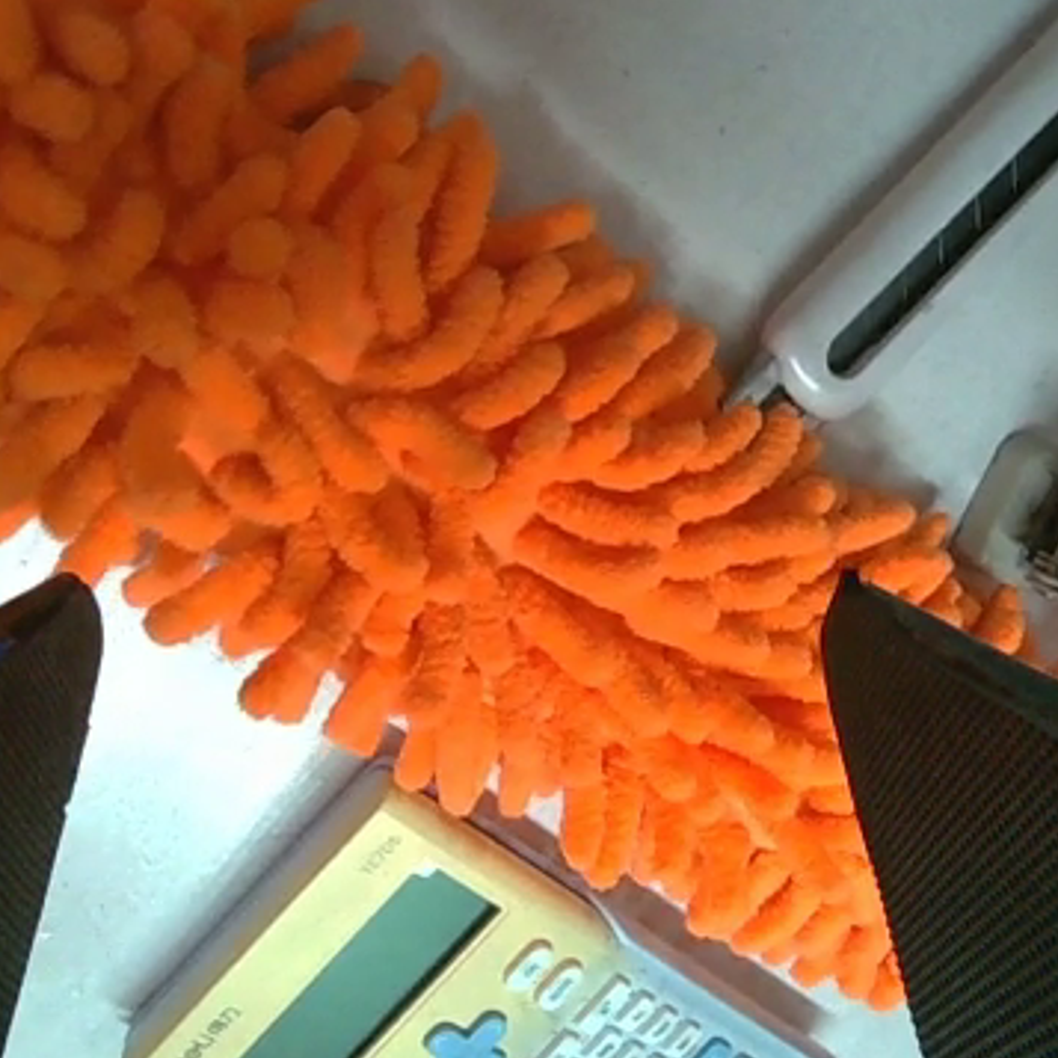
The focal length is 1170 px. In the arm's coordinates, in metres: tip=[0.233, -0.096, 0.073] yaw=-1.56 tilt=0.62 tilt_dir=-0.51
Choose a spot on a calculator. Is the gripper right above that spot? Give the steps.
Calculator: pixel (422, 1000)
Going straight down, the gripper lands at: (398, 527)
Offset right in the picture ≈ 0.009 m
Offset up in the picture ≈ -0.113 m
Picture right, in the arm's axes = (cos(yaw), sin(yaw)) = (cos(-1.56), sin(-1.56)) = (0.011, -1.000)
Picture up, in the arm's axes = (-sin(yaw), cos(yaw)) = (1.000, 0.011)
Move = offset right × picture right + offset up × picture up = 0.009 × (0.011, -1.000) + (-0.113) × (1.000, 0.011) = (-0.113, -0.010) m
Goal = tip + move = (0.233, -0.096) + (-0.113, -0.010) = (0.120, -0.106) m
Length of the move = √((-0.113)² + (-0.010)²) = 0.113 m
Lined up (within 0.02 m)? 0.113 ≥ 0.02, so no
